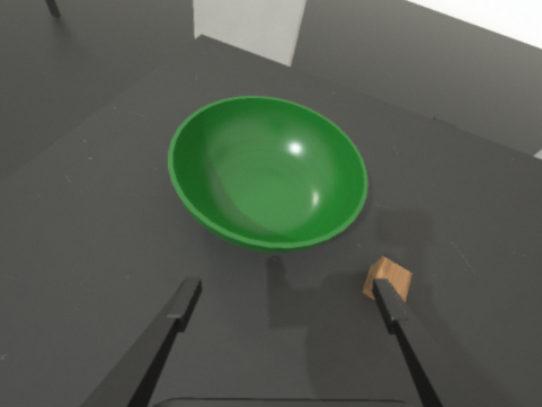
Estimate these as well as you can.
Question: What's nearer the camera in this picture, the cube at pixel (391, 273) or the bowl at pixel (267, 174)?
Answer: The cube.

Question: Camera-wise, the spot at (188, 392) or the spot at (36, 85), which is closer?
Answer: The spot at (188, 392).

Question: Estimate the true distance between the spot at (36, 85) and the cube at pixel (391, 273). Report lengths in cm. Round it. Spell it out.
Answer: One hundred eighty-four centimetres.

Question: I'm checking: the spot at (486, 115) further than 110 centimetres from the camera? True or false?
Answer: True.

Question: How do the spot at (296, 10) and the spot at (293, 185) compare, which is closer to the camera?
Answer: The spot at (293, 185).

Question: So how far away from us is the spot at (178, 141) in this picture? Report lengths in cm. Round it. Spell it out.
Answer: Twenty centimetres.

Question: Report the depth value at the spot at (64, 298). Report lengths in cm. Round it. Spell it out.
Answer: Eighteen centimetres.

Question: Report the point-to-point distance between the bowl at pixel (267, 174) and the spot at (178, 141). Report lengths in cm. Round it. Spell it out.
Answer: Eight centimetres.

